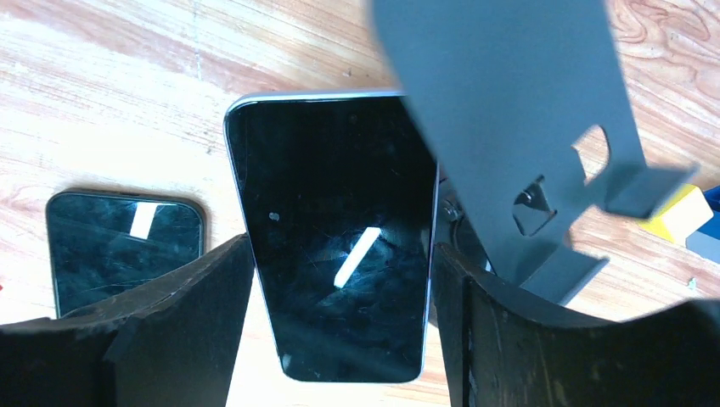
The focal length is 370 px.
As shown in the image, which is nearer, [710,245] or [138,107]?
[138,107]

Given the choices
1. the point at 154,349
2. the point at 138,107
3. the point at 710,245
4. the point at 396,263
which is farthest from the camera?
the point at 710,245

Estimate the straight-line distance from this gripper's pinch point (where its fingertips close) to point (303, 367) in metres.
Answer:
0.071

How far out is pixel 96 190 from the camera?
0.175 metres

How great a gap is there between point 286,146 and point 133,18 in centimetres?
9.9

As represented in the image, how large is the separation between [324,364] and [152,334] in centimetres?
11.3

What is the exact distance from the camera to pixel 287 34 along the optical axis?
164mm

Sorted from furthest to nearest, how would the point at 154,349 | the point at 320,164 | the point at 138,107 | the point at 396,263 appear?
the point at 138,107
the point at 396,263
the point at 320,164
the point at 154,349

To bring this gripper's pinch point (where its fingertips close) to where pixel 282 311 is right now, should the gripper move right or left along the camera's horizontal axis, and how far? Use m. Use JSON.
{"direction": "left", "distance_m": 0.026}

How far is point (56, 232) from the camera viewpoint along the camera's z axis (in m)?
0.173

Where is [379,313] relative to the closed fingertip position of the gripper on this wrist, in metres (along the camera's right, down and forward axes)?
(0.016, 0.030, 0.008)

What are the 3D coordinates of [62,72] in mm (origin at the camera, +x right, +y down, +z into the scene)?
(-128, -56, 157)

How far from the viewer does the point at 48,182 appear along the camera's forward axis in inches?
6.77

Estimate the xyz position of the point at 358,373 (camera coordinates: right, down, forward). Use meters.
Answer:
(0.001, 0.083, 0.175)

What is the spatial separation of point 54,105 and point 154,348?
14.5cm

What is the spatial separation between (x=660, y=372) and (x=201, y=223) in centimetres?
18.3

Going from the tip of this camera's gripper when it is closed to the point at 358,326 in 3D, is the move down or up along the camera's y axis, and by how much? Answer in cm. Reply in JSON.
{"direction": "down", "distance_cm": 3.7}

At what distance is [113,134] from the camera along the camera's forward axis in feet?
0.553

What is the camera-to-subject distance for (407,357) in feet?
0.555

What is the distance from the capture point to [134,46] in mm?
157

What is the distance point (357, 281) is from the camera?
149 millimetres

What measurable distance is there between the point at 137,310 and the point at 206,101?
4.70 inches

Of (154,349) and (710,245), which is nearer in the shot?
(154,349)

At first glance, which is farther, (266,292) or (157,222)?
(157,222)

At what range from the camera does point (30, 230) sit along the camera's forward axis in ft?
0.586

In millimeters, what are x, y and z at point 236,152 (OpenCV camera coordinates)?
(-40, -16, 121)

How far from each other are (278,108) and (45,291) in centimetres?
17.7
